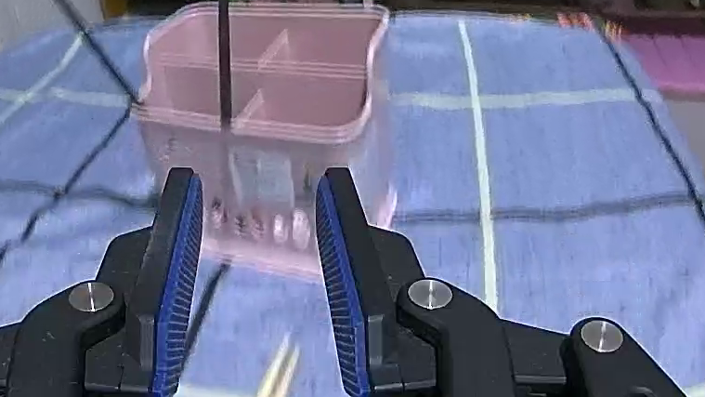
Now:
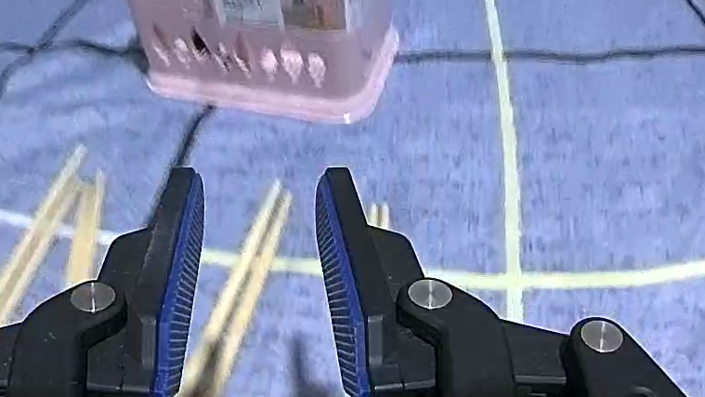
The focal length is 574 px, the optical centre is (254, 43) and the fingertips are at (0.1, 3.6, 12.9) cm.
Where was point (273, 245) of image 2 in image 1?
[282, 394]
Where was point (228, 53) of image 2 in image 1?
[243, 214]
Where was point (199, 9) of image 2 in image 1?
[219, 181]
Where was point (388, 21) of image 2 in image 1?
[388, 182]
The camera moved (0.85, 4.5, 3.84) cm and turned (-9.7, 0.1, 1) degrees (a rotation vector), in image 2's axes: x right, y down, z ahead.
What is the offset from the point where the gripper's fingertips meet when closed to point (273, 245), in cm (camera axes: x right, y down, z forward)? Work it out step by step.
In image 1: (282, 394)
Lens distortion: too large to triangulate
Estimated depth ≈ 24.5 cm
Right of the camera ≈ 0.9 cm
Down from the camera ≈ 9.0 cm
From the fingertips = (right, down, depth) - fingertips = (0.9, 9.0, 24.5) - (0.1, 3.6, 12.9) = (0.8, 5.4, 11.6) cm
If I closed now, would that point be between the fingertips? no
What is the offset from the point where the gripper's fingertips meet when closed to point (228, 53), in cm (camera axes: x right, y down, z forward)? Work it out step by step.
In image 1: (243, 214)
Lens distortion: too large to triangulate
Estimated depth ≈ 31.8 cm
Right of the camera = (x - centre x) * depth / focal length = (228 - 254) * 31.8 / 574 = -1.4 cm
Down from the camera = (y - centre y) * depth / focal length = (53 - 43) * 31.8 / 574 = 0.6 cm
From the fingertips = (right, down, depth) - fingertips = (-1.4, 0.6, 31.8) - (0.1, 3.6, 12.9) = (-1.5, -3.0, 18.9) cm
If I closed now, would that point be between the fingertips? no
